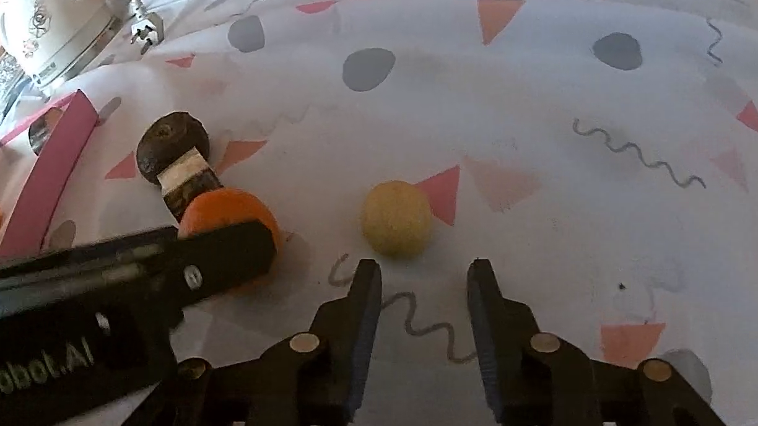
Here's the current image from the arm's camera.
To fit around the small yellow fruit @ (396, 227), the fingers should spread 0.026 m.
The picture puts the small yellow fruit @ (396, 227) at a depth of 0.125 m.
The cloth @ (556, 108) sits 0.168 m from the camera.
